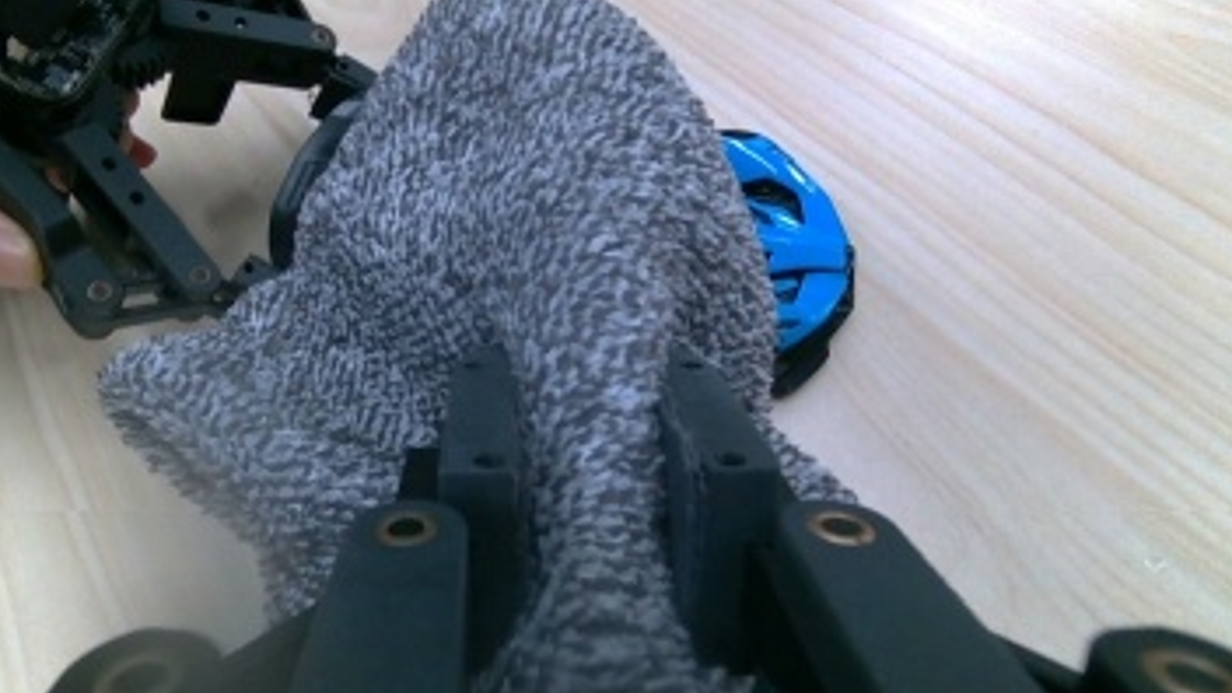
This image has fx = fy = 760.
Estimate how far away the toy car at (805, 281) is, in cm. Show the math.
Physical span: about 5.8 cm
Edge pixels: (778, 149), (822, 361)
Apparent span = sqrt((822 - 778)^2 + (361 - 149)^2) = 217 px
Distance from the camera = focal length * physical span / apparent span = 760 * 5.8 / 217 = 20.3 cm
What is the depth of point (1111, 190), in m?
0.204
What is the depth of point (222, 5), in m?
0.214
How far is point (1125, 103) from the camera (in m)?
0.217
